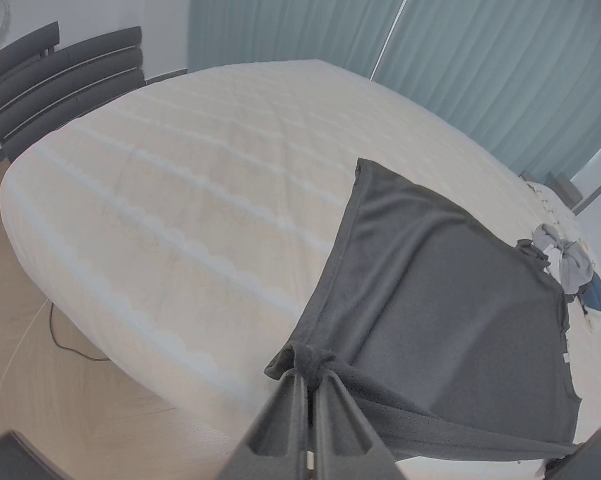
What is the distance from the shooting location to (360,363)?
145mm

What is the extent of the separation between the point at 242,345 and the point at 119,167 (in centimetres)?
26.6

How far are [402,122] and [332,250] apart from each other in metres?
0.618

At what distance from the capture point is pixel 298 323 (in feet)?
0.550

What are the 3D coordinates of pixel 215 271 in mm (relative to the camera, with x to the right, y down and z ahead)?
(-73, 26, 177)

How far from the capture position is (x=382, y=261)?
8.73 inches

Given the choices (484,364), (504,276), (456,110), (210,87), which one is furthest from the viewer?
(456,110)

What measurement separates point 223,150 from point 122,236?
172 mm

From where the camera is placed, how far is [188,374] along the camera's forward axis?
0.128 metres

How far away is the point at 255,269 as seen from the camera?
188mm

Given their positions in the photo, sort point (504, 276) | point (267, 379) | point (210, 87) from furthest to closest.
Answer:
point (210, 87) > point (504, 276) > point (267, 379)

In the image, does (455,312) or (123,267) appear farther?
(455,312)

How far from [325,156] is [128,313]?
323 mm

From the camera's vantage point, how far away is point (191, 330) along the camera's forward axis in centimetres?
14.4

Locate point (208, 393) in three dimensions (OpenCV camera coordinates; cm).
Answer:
(-6.8, 10.9, 12.5)

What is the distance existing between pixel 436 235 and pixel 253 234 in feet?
0.806

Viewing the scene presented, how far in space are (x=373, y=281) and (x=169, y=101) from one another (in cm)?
48.7

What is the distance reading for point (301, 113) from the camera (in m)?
0.422

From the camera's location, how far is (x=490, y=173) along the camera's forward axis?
63.1cm

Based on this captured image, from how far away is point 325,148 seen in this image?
34.8 centimetres

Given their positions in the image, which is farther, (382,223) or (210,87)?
(210,87)

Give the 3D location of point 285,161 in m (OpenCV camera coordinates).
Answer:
(-0.021, -0.111, 0.296)

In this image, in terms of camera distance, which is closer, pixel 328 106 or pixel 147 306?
pixel 147 306
